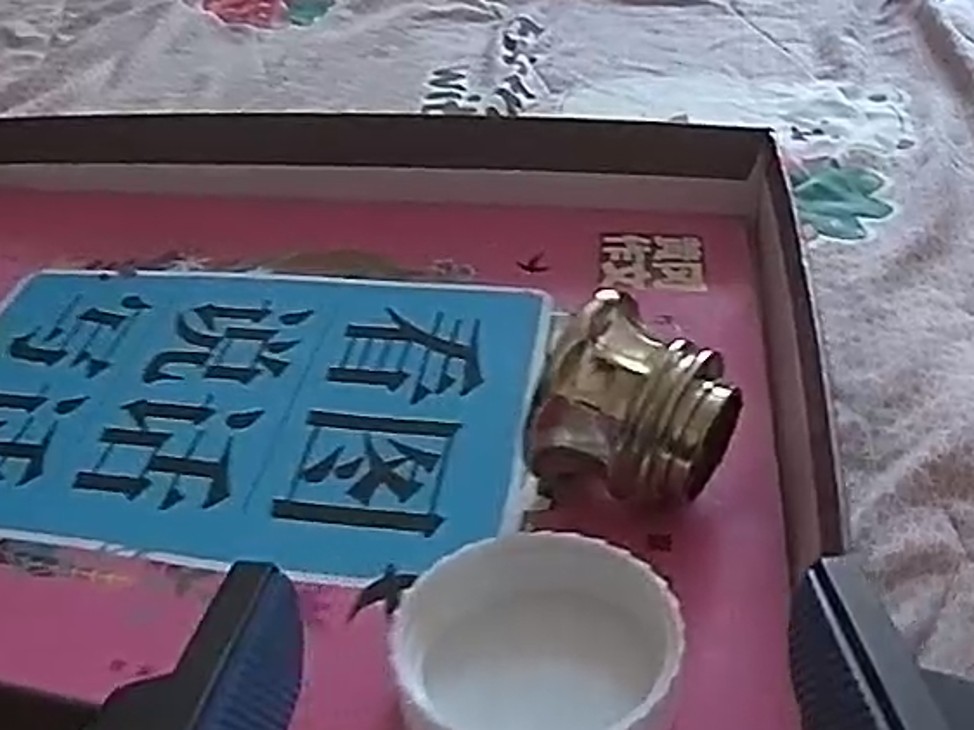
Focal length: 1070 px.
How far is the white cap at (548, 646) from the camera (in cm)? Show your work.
True span ~ 5.1 cm
Edge pixels: (389, 638), (685, 654)
Apparent span = sqrt((685 - 389)**2 + (654 - 638)**2) = 296 px
Distance = focal length * true span / apparent span = 1070 * 5.1 / 296 = 18.4 cm
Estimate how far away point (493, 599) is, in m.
0.186
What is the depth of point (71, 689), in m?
0.182
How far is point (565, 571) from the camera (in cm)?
18.9
